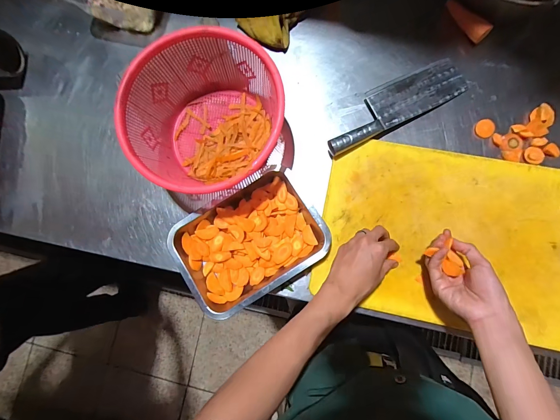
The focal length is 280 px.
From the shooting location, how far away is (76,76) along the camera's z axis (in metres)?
0.598

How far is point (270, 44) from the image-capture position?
551 millimetres

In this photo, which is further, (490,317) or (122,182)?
(122,182)

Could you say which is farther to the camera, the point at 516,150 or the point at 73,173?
the point at 73,173

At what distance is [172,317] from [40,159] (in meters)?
1.001

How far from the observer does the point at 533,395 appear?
0.314 metres

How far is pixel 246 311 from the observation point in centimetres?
134.3

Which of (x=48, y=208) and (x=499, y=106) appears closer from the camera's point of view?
(x=499, y=106)

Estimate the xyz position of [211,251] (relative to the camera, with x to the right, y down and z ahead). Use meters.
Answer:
(-0.124, 0.075, 0.509)

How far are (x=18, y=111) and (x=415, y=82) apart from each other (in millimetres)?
812

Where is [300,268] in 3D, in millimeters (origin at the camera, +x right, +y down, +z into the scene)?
(34, 100, 483)

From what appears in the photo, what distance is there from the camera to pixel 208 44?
1.516 feet

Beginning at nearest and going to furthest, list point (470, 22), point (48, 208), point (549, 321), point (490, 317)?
1. point (490, 317)
2. point (549, 321)
3. point (470, 22)
4. point (48, 208)

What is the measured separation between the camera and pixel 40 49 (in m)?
0.614

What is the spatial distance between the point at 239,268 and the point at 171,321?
41.79 inches

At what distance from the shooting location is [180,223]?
1.688ft

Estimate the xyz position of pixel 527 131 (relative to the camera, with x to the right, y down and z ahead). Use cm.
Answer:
(43.5, -13.8, 49.7)

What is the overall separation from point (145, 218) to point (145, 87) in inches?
9.38

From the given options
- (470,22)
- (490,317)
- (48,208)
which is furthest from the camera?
(48,208)

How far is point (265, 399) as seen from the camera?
0.318 meters

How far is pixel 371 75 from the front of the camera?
546mm

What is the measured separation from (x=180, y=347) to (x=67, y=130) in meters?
1.118
